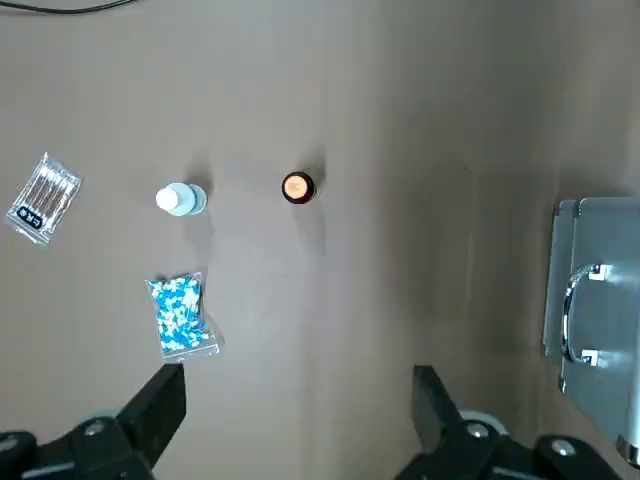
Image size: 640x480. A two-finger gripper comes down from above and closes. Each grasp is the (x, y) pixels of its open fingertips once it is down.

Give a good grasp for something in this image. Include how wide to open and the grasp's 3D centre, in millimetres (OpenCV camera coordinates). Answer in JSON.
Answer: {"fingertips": [[171, 181], [184, 218]], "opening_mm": 54, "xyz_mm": [-200, -63, 538]}

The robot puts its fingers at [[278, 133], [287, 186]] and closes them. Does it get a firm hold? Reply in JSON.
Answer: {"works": false, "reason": "finger_hits_object"}

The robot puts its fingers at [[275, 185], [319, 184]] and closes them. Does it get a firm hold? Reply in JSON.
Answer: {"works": true}

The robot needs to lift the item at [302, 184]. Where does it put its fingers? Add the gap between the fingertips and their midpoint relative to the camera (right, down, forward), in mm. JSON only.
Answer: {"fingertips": [[276, 191], [318, 188]], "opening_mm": 57, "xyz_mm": [-33, -76, 529]}

